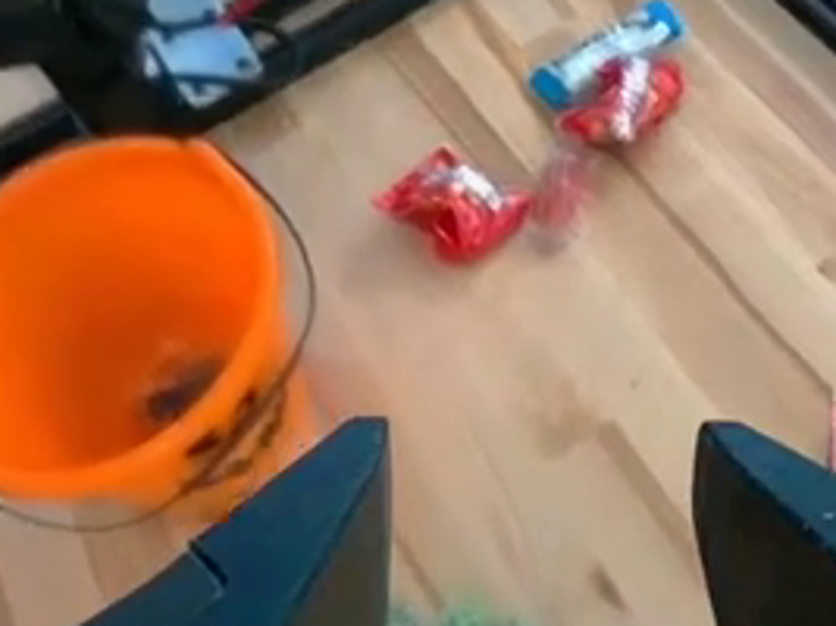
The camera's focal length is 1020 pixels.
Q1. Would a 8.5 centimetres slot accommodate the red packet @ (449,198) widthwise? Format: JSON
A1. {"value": true}

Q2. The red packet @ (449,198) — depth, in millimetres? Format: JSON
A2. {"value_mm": 546}

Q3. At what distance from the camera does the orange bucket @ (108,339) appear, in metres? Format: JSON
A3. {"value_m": 0.519}

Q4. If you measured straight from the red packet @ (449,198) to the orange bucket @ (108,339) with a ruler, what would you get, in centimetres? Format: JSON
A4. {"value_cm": 19.0}

